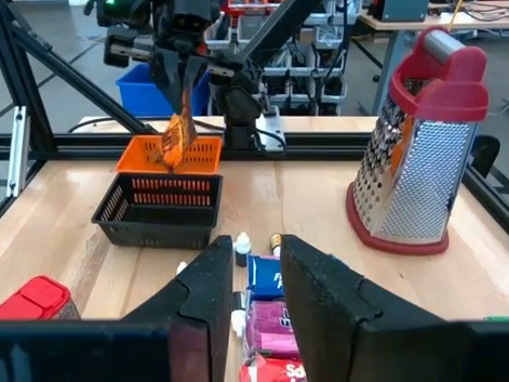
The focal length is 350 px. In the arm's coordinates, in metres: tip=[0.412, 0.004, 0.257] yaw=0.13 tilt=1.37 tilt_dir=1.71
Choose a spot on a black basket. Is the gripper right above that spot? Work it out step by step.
Black basket: pixel (158, 209)
Where the gripper would land: below the image
Error right in the image ≈ -0.111 m
Error up in the image ≈ 0.346 m
Image right, in the arm's axes = (cos(yaw), sin(yaw)) = (cos(0.13), sin(0.13)) = (0.992, 0.130)
Image up, in the arm's axes = (-sin(yaw), cos(yaw)) = (-0.130, 0.992)
Move = error right × image right + error up × image up = -0.111 × (0.992, 0.130) + 0.346 × (-0.130, 0.992) = (-0.155, 0.329) m
Goal = tip + move = (0.412, 0.004) + (-0.155, 0.329) = (0.257, 0.333) m
Length of the move = √((-0.155)² + 0.329²) = 0.364 m
Lined up (within 0.02 m)? 0.364 ≥ 0.02, so no
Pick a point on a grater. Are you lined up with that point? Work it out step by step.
Grater: pixel (403, 188)
Where the gripper would land: below the image
Error right in the image ≈ 0.197 m
Error up in the image ≈ 0.259 m
Image right, in the arm's axes = (cos(yaw), sin(yaw)) = (cos(0.13), sin(0.13)) = (0.992, 0.130)
Image up, in the arm's axes = (-sin(yaw), cos(yaw)) = (-0.130, 0.992)
Move = error right × image right + error up × image up = 0.197 × (0.992, 0.130) + 0.259 × (-0.130, 0.992) = (0.162, 0.283) m
Goal = tip + move = (0.412, 0.004) + (0.162, 0.283) = (0.574, 0.287) m
Length of the move = √(0.162² + 0.283²) = 0.326 m
Lined up (within 0.02 m)? 0.326 ≥ 0.02, so no
